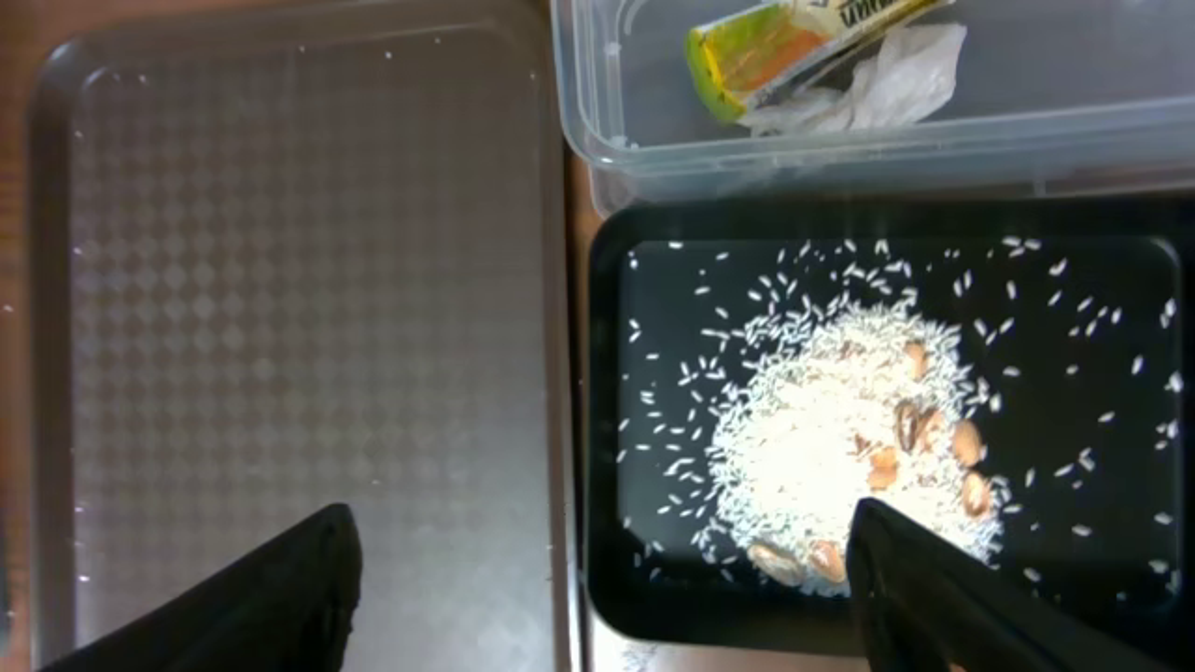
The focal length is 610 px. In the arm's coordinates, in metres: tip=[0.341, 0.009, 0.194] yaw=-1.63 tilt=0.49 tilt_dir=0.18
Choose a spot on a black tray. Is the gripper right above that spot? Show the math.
Black tray: at (1126, 239)
Where the gripper would land: (646, 425)
Offset right in the image: about 0.212 m
Offset up in the image: about 0.087 m
Image right, in the arm's axes = (cos(yaw), sin(yaw)) = (cos(-1.63), sin(-1.63)) = (-0.059, -0.998)
Image up, in the arm's axes = (-sin(yaw), cos(yaw)) = (0.998, -0.059)
Move = offset right * image right + offset up * image up = 0.212 * (-0.059, -0.998) + 0.087 * (0.998, -0.059) = (0.074, -0.217) m
Goal = tip + move = (0.341, 0.009) + (0.074, -0.217) = (0.415, -0.208) m
Length of the move = sqrt(0.074^2 + (-0.217)^2) = 0.229 m
Lined up (within 0.02 m)? 0.229 >= 0.02, so no
